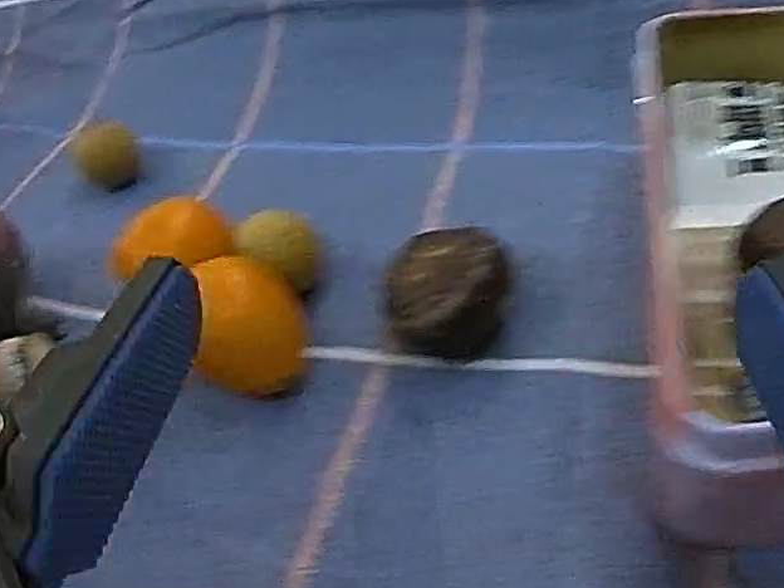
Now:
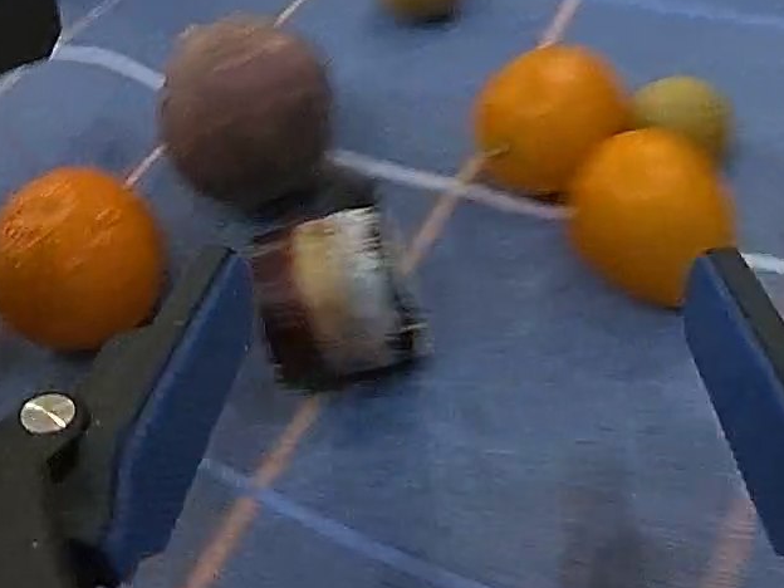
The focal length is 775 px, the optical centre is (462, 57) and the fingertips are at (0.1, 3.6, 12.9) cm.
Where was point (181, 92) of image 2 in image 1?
out of view
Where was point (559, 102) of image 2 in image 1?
[176, 241]
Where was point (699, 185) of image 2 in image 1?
[270, 294]
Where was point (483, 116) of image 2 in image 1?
[115, 260]
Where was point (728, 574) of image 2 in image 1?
out of view
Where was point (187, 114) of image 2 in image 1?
out of view
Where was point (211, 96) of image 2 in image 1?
out of view
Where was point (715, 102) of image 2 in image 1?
[294, 226]
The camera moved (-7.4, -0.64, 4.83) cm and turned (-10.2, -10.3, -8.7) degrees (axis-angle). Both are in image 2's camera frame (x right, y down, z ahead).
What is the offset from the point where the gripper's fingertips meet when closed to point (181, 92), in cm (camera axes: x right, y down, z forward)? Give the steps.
Match in image 1: out of view, so can't triangulate
Estimated depth ≈ 17.5 cm
Right of the camera ≈ -6.7 cm
Down from the camera ≈ 0.8 cm
Offset = (right, down, depth) - fingertips = (-6.7, 0.8, 17.5) - (0.1, 3.6, 12.9) = (-6.8, -2.8, 4.6) cm
If I closed now, would that point be between the fingertips? no
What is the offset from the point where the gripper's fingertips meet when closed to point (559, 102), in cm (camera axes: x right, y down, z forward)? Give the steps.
Match in image 1: (176, 241)
Lens distortion: too large to triangulate
Estimated depth ≈ 17.9 cm
Right of the camera = (x - centre x) × depth / focal length = (559 - 462) × 17.9 / 775 = 2.2 cm
Down from the camera = (y - centre y) × depth / focal length = (102 - 57) × 17.9 / 775 = 1.0 cm
Offset = (right, down, depth) - fingertips = (2.2, 1.0, 17.9) - (0.1, 3.6, 12.9) = (2.1, -2.6, 5.0) cm
If I closed now, would that point be between the fingertips? no
